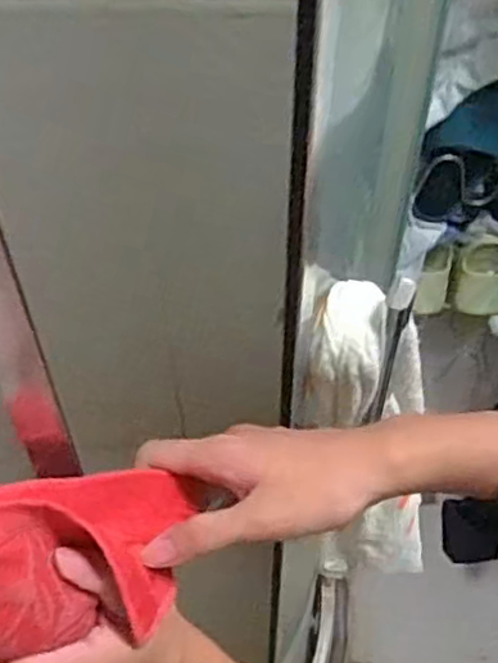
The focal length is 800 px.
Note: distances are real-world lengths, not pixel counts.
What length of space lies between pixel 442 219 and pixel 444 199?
0.115 ft

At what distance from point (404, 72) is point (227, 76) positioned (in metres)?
0.241

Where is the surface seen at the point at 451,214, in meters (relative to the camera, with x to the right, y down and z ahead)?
(0.285, -0.161, 1.134)

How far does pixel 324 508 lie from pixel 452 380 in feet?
3.512

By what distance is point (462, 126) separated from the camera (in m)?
1.032

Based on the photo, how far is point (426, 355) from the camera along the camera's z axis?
135.7cm

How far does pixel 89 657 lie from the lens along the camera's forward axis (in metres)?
0.363

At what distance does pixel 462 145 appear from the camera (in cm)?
105.0

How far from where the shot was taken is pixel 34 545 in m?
0.349

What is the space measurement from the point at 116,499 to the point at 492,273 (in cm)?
94.8

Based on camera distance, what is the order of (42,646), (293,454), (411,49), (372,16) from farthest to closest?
(372,16) → (411,49) → (293,454) → (42,646)

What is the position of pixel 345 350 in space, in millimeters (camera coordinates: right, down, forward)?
(62, 13, 509)

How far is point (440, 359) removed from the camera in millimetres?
1366

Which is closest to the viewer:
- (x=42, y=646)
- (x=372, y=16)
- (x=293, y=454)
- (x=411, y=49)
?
(x=42, y=646)

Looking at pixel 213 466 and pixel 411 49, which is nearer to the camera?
pixel 213 466

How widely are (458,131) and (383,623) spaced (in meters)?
0.881

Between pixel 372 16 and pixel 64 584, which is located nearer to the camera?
pixel 64 584

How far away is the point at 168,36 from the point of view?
1.062 m

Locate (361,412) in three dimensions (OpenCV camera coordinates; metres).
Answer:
(0.077, 0.056, 0.542)

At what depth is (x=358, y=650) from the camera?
140.3cm

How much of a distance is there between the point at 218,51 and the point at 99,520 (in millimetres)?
832

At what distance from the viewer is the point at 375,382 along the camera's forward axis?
51.9cm

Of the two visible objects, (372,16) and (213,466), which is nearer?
(213,466)
